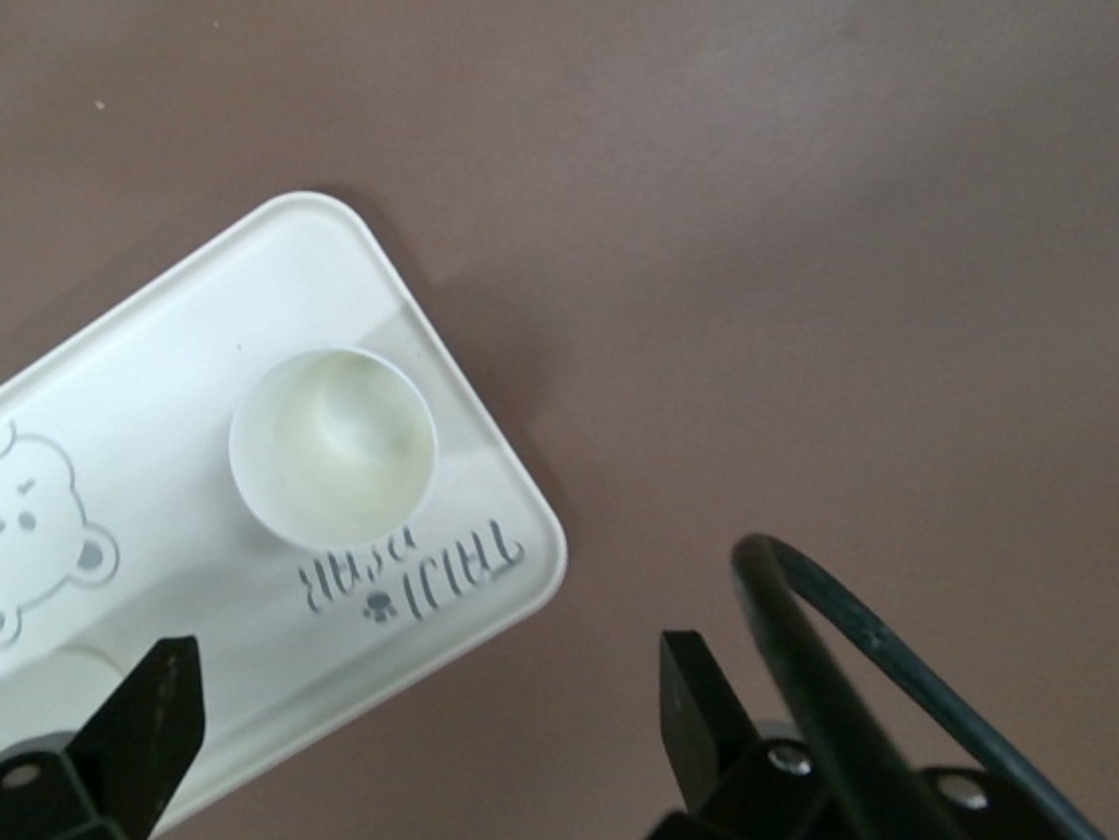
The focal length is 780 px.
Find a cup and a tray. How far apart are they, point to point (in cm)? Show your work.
Cup: pixel (330, 433), depth: about 36.1 cm
Tray: pixel (71, 517), depth: about 37.1 cm
Offset in the image plane: about 13.4 cm
Depth offset = 37.1 - 36.1 = 1.0 cm
Total distance = sqrt(offset in the image plane^2 + depth offset^2) = sqrt(13.4^2 + 1.0^2) = 13.4 cm
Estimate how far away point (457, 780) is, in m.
0.383
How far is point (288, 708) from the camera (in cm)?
37.7
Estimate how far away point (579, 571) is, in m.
0.367
